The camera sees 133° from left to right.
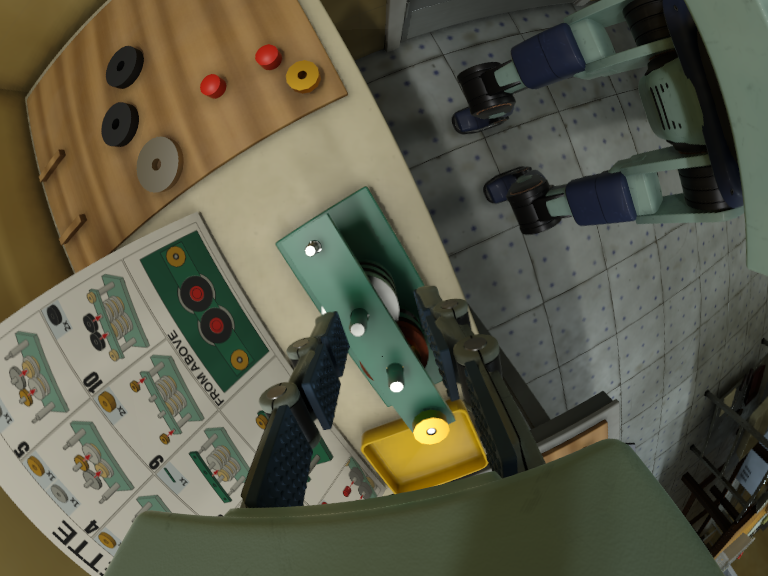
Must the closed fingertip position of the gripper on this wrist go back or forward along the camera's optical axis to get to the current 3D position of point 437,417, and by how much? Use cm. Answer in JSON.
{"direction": "forward", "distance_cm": 7.8}

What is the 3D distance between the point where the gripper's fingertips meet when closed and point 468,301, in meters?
1.06

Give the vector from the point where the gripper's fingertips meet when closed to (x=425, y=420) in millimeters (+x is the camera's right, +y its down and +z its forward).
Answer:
(34, 81, 77)

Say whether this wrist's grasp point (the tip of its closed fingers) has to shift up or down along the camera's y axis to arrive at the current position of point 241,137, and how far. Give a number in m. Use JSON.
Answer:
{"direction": "up", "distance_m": 0.166}

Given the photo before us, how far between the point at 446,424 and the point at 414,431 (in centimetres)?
2.6

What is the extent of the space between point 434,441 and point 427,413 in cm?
2.7

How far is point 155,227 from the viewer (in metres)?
0.30

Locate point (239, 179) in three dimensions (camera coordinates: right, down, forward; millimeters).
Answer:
(-141, -106, 288)

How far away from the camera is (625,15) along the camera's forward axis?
0.26m

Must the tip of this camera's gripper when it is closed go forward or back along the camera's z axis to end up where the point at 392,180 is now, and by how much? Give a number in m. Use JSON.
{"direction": "forward", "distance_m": 0.124}

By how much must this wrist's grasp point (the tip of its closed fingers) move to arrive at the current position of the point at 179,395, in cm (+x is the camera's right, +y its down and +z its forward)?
(-17.5, 6.9, 6.8)

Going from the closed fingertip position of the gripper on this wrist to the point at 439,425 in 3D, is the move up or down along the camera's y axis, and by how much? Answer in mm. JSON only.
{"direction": "down", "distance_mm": 86}

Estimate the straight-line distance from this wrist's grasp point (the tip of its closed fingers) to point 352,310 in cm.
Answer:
7.0

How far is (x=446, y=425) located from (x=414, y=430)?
2.6cm

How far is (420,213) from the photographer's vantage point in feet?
0.99

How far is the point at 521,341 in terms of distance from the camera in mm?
1231

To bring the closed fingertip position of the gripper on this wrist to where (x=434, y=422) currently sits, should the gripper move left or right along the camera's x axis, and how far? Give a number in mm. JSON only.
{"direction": "right", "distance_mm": 42}

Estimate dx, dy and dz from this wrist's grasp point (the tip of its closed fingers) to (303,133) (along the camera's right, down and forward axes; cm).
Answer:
(-7.3, -16.8, 10.9)

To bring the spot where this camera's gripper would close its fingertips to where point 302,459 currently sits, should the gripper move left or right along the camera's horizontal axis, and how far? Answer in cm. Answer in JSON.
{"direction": "left", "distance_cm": 2.6}

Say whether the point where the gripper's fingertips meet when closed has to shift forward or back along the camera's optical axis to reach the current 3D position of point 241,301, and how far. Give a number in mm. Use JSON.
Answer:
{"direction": "forward", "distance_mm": 144}
